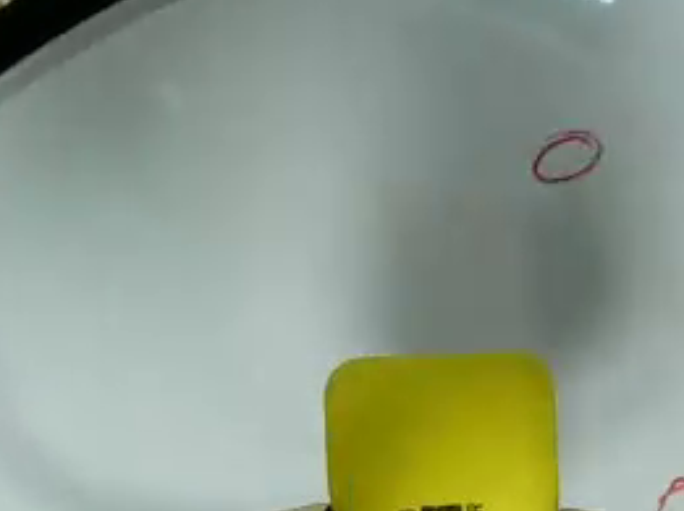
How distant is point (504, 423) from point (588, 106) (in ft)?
0.534

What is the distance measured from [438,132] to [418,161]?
0.58 inches

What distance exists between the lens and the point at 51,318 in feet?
0.666

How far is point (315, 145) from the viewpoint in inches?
8.26

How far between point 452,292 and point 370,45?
10.6 centimetres

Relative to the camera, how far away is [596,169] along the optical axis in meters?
0.204

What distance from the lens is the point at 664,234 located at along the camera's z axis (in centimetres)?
19.8

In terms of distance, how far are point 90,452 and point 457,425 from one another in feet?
0.529

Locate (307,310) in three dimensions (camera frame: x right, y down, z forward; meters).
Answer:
(-0.012, 0.020, 0.199)

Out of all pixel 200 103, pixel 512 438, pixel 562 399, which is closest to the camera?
pixel 512 438

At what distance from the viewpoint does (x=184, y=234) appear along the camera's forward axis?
0.676 ft

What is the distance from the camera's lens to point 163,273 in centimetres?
20.4

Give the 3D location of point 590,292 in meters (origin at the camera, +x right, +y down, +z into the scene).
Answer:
(0.094, 0.014, 0.196)

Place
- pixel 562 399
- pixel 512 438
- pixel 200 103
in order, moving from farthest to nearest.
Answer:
1. pixel 200 103
2. pixel 562 399
3. pixel 512 438

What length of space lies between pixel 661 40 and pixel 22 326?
31.0 centimetres

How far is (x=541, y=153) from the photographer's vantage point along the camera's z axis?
0.676 feet

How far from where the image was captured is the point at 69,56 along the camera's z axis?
22.4cm

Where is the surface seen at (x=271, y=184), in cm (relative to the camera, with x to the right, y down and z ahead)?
(-2.7, -2.7, 20.8)

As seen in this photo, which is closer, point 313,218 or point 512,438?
point 512,438

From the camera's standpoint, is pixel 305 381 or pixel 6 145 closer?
pixel 305 381

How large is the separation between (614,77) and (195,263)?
190 millimetres

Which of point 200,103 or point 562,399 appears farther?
point 200,103

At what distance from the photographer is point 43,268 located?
206mm
